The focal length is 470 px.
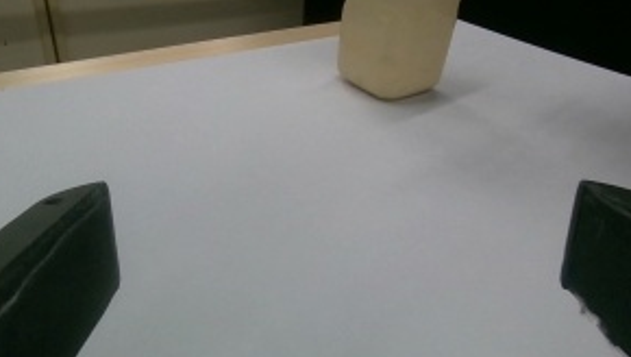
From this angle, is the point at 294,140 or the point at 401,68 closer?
the point at 294,140

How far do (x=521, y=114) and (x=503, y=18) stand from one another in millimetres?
750

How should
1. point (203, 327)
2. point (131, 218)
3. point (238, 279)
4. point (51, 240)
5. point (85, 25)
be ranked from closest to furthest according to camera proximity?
point (51, 240)
point (203, 327)
point (238, 279)
point (131, 218)
point (85, 25)

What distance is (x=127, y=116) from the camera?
1.199 ft

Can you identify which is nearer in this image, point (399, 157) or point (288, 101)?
point (399, 157)

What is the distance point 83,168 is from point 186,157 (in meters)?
0.066

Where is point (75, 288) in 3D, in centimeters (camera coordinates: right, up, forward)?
(-3.7, -1.7, 7.1)

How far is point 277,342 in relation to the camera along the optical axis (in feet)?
0.689

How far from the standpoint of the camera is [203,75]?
0.448 metres

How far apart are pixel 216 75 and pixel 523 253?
310mm

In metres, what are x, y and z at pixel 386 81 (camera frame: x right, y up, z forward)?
(0.062, 0.086, 0.422)

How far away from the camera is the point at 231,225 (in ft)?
0.891

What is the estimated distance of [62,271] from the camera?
0.221 ft

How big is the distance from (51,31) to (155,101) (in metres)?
1.227

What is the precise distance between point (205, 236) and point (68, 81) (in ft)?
0.797

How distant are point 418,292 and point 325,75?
0.286 metres

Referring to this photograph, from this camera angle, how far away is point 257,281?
23.8cm

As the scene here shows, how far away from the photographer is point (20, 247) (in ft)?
0.204

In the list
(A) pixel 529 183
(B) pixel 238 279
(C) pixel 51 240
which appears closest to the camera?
(C) pixel 51 240

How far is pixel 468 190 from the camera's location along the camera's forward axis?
0.328m

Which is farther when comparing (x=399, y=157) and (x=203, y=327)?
(x=399, y=157)

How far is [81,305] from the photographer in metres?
0.073

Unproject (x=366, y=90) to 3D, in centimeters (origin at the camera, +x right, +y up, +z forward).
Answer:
(4.7, 8.2, 43.9)
